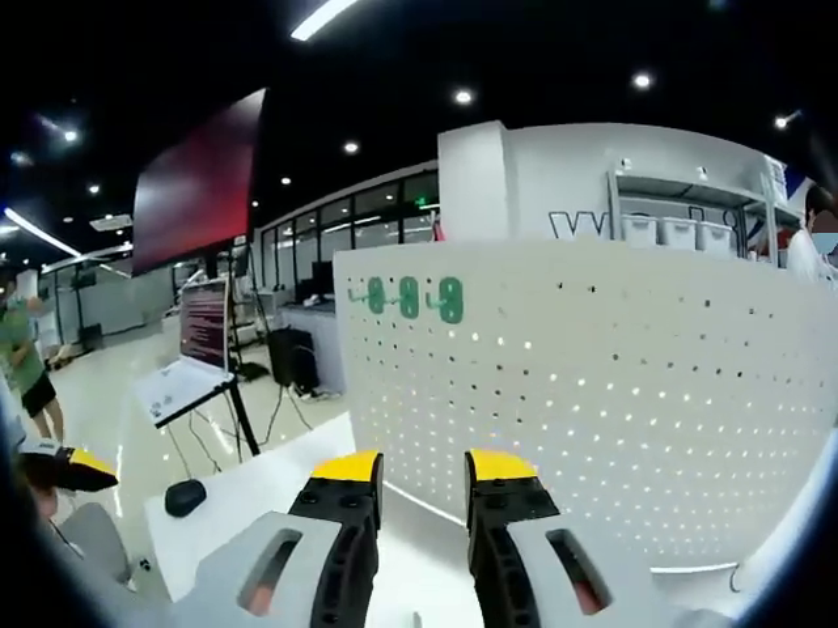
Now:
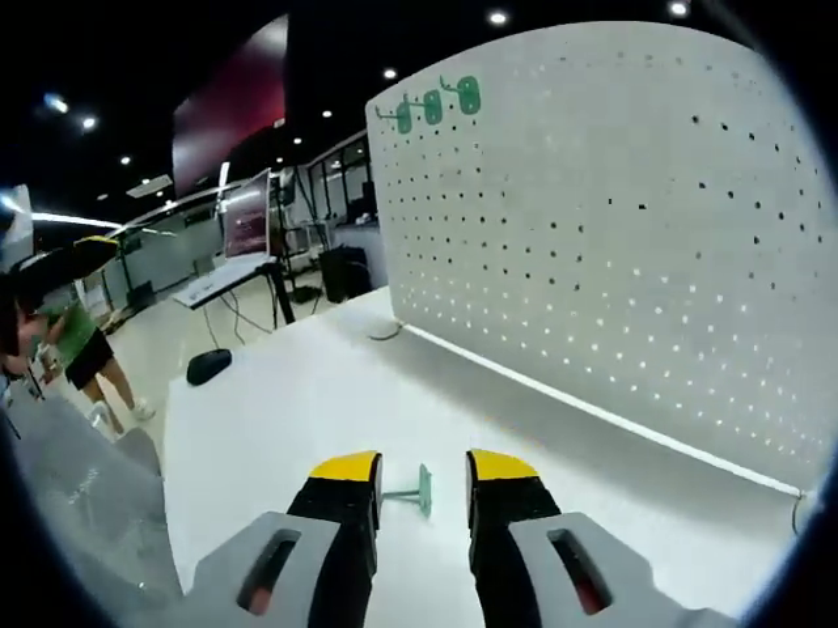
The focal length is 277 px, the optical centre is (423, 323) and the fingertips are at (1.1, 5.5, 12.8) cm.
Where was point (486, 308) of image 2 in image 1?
[449, 470]
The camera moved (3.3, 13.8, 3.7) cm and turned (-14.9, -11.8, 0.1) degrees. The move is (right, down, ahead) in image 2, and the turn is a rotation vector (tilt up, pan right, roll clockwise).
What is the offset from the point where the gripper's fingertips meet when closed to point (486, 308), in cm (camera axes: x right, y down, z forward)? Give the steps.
Same point in image 1: (449, 470)
Lens distortion: too large to triangulate
Depth by eye: about 30.6 cm
Right of the camera = (x - centre x) * depth / focal length = (486 - 423) * 30.6 / 277 = 7.0 cm
Down from the camera = (y - centre y) * depth / focal length = (308 - 323) * 30.6 / 277 = -1.7 cm
Offset = (right, down, depth) - fingertips = (7.0, -1.7, 30.6) - (1.1, 5.5, 12.8) = (5.9, -7.2, 17.8) cm
Would closing now pinch that exact spot? no
